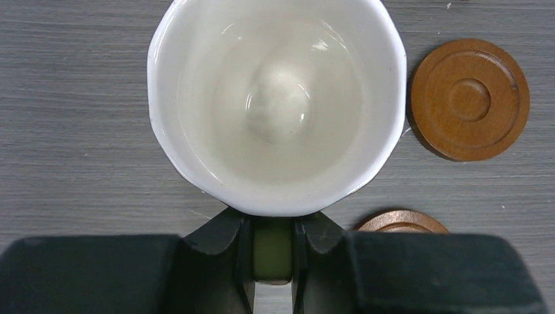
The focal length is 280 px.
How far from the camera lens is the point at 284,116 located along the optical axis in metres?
0.119

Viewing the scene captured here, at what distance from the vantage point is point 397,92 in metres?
0.094

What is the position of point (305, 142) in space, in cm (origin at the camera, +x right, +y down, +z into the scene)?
(1.2, -0.6, 11.5)

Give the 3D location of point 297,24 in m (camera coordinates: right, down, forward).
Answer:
(0.007, -0.050, 0.104)

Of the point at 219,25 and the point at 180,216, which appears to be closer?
the point at 219,25

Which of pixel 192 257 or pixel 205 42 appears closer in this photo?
pixel 192 257

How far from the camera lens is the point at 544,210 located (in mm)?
260

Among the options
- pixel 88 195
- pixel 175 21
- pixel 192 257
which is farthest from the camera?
pixel 88 195

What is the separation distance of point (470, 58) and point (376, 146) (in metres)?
0.226

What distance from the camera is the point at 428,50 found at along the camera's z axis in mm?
260

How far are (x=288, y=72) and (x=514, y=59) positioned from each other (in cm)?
25.3

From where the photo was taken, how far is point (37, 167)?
239 mm

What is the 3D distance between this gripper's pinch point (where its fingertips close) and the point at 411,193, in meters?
0.162

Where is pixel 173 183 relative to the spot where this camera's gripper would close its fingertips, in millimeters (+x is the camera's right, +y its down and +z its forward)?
(-87, 3, 95)

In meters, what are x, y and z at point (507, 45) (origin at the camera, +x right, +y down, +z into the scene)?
(0.217, -0.107, 0.264)

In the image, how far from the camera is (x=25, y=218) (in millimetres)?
237

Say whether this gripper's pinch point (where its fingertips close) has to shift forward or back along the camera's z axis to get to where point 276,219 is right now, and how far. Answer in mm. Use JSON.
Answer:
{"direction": "back", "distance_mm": 48}

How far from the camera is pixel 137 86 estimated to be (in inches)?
9.66

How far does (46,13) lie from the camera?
0.801 ft

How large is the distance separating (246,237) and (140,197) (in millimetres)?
183

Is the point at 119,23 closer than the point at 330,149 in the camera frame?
No

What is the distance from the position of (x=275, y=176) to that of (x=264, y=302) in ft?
0.609

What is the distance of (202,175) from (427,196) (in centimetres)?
23.0

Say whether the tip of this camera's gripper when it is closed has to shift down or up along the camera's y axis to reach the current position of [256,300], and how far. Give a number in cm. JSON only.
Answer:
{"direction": "down", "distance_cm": 10.5}

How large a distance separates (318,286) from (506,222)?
0.285 m

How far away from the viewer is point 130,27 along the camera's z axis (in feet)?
0.811

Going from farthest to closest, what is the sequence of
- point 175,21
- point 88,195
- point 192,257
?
point 88,195 → point 175,21 → point 192,257
